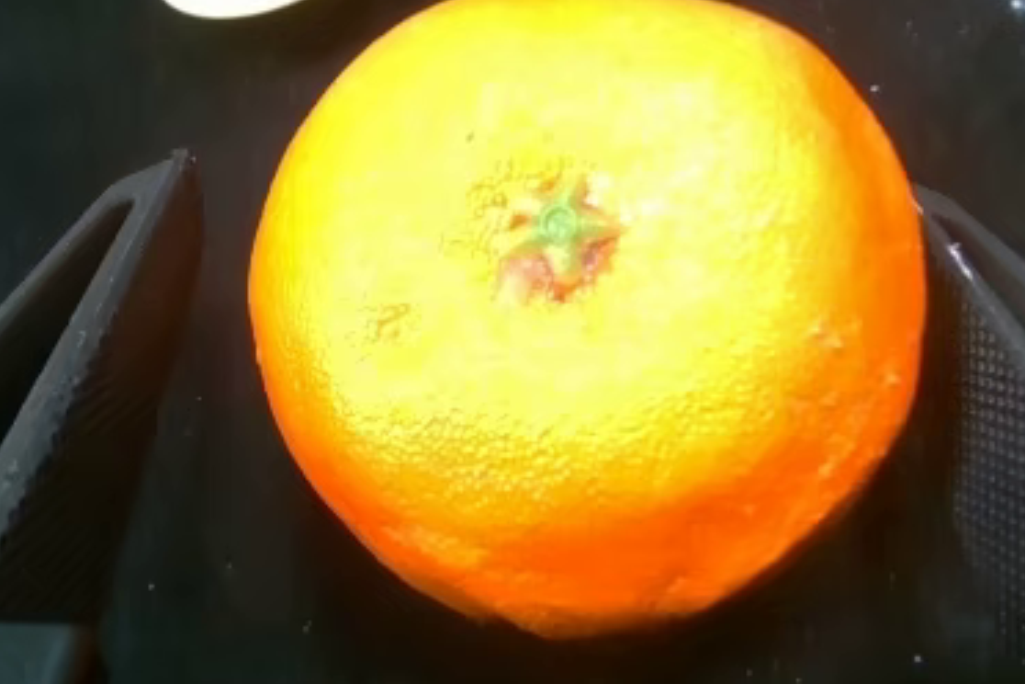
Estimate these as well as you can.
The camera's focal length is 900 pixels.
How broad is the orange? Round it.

Approx. 0.07 meters

